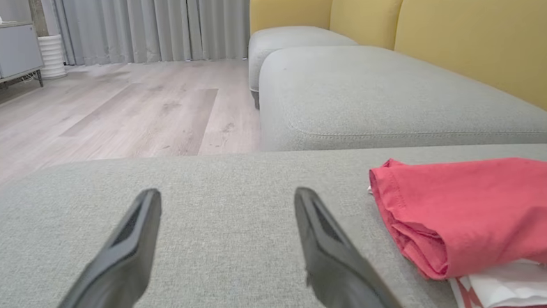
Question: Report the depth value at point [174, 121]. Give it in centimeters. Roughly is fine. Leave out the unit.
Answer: 171

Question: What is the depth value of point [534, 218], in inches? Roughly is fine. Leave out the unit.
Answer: 9

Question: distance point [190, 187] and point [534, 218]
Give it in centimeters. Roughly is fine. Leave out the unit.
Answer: 28

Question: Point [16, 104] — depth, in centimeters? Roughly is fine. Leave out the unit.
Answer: 202

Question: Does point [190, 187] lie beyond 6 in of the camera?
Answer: yes

